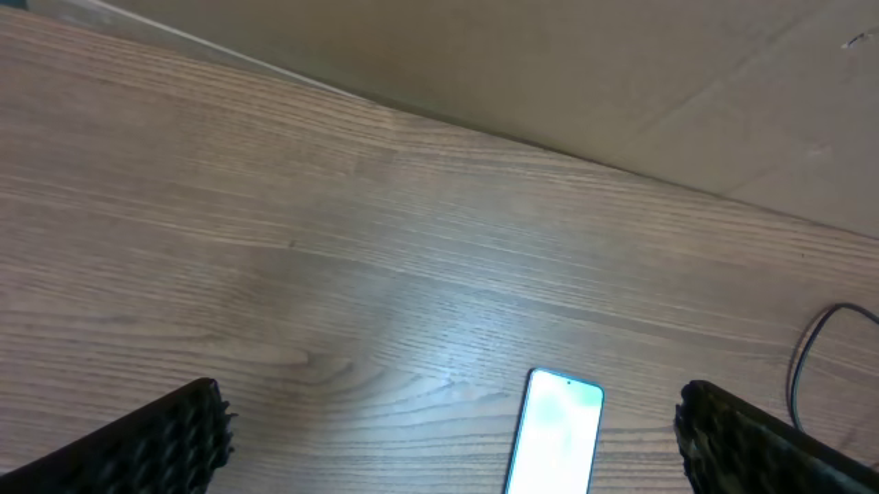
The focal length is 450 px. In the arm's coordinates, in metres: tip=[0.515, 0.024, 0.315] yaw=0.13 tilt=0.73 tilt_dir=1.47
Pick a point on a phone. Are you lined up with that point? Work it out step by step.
Phone: pixel (556, 437)
Going straight down, the gripper lands at: (365, 370)
Gap right in the image: about 0.176 m
Gap up in the image: about -0.057 m
Image right, in the arm's axes = (cos(yaw), sin(yaw)) = (cos(0.13), sin(0.13)) = (0.992, 0.130)
Image up, in the arm's axes = (-sin(yaw), cos(yaw)) = (-0.130, 0.992)
Move = gap right * image right + gap up * image up = 0.176 * (0.992, 0.130) + (-0.057) * (-0.130, 0.992) = (0.182, -0.034) m
Target = tip + move = (0.515, 0.024) + (0.182, -0.034) = (0.697, -0.010) m
Length of the move = sqrt(0.182^2 + (-0.034)^2) = 0.185 m
Lined up (within 0.02 m)? 0.185 >= 0.02, so no
